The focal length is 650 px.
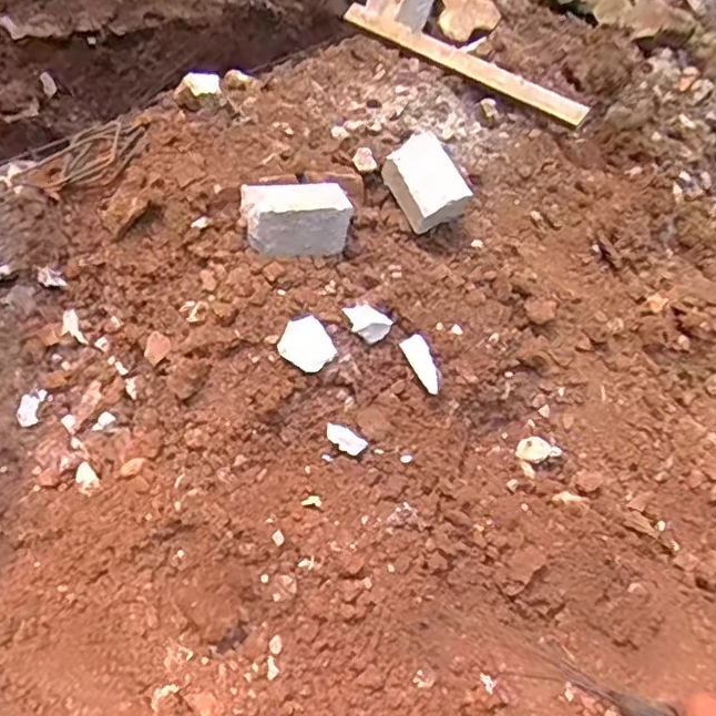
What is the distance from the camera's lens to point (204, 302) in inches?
42.54

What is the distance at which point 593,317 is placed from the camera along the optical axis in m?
1.32

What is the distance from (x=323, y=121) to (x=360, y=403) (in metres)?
0.66

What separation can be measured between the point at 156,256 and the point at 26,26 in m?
1.69

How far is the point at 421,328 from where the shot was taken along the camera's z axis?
45.24 inches

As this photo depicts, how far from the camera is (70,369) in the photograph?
111.8 cm

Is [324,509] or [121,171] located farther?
[121,171]

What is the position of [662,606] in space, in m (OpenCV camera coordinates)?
(0.553, 0.454, 1.197)

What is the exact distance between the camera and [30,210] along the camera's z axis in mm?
1170

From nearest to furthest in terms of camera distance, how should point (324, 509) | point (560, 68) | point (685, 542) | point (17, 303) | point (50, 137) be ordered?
point (324, 509)
point (17, 303)
point (685, 542)
point (560, 68)
point (50, 137)

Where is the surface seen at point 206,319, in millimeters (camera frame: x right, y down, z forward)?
(-252, -63, 1066)

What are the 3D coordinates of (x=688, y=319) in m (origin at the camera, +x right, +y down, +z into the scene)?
(0.705, -0.081, 1.423)

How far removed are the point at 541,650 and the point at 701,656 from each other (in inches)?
13.39

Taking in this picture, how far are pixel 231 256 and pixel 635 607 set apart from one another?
0.94 m

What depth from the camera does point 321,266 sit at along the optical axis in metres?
1.16

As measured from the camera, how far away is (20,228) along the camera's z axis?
1.17m

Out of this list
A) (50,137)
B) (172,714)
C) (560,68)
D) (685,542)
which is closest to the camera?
(172,714)

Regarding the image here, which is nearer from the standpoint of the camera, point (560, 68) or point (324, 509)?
point (324, 509)

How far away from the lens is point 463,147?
145.5cm

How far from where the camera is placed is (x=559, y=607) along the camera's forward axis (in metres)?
1.10

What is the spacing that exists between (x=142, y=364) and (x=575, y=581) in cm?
82.8

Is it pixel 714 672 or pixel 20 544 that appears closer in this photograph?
pixel 20 544

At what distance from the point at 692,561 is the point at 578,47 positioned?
1235 millimetres
